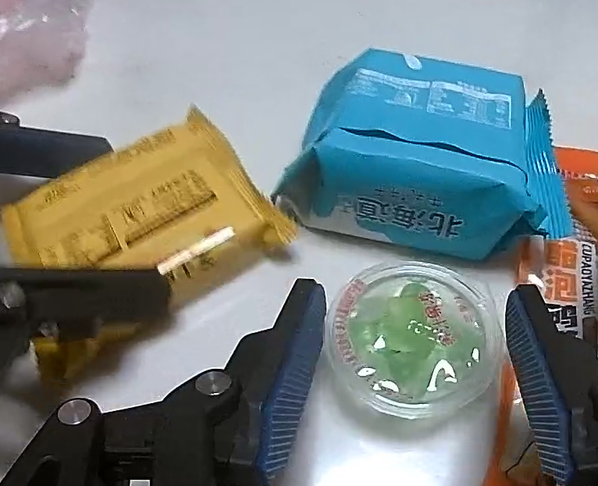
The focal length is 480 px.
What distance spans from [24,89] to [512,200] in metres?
0.26

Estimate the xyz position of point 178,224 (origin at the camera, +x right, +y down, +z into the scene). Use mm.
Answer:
(-40, -5, 155)

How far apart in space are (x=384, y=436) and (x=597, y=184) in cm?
12.9

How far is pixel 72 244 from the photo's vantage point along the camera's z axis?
150 mm

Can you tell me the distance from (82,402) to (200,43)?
23.0 cm

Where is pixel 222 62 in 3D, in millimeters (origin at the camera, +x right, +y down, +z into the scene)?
(-44, -94, 245)

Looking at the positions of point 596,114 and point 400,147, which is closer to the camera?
point 400,147

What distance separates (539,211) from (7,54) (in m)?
0.26

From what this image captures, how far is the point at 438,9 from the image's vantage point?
282 mm

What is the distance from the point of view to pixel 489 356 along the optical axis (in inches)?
4.59

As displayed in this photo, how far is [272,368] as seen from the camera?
9.1 centimetres

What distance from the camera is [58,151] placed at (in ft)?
0.56

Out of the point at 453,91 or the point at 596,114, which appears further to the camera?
the point at 596,114

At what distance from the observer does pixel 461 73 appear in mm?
162

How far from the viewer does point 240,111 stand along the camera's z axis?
0.713 feet

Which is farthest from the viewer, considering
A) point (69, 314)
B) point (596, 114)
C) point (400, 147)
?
point (596, 114)

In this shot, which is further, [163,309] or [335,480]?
[163,309]

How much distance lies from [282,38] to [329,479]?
0.23 meters

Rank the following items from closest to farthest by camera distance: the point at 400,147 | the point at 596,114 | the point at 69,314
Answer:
1. the point at 69,314
2. the point at 400,147
3. the point at 596,114

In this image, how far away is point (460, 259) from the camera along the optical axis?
0.522 feet

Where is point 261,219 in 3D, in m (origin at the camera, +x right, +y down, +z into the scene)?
(-0.012, -0.007, 0.156)

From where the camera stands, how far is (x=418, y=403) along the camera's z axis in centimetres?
11.1

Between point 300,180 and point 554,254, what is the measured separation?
3.56 inches
